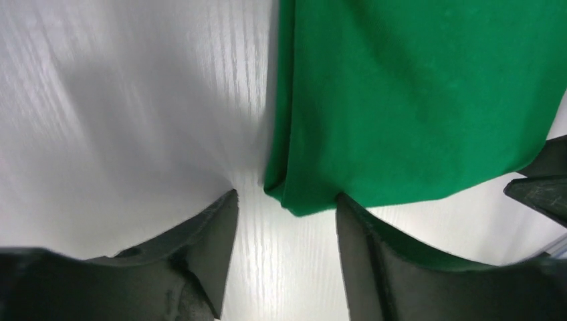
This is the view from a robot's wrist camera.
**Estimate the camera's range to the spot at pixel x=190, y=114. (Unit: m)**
0.123

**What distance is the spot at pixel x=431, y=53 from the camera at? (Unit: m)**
0.140

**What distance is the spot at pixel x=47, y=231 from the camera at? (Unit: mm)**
117

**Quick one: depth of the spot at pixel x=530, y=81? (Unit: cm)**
18.8

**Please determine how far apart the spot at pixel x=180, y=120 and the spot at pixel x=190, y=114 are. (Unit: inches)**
0.2

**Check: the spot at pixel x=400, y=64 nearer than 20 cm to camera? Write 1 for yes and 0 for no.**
1

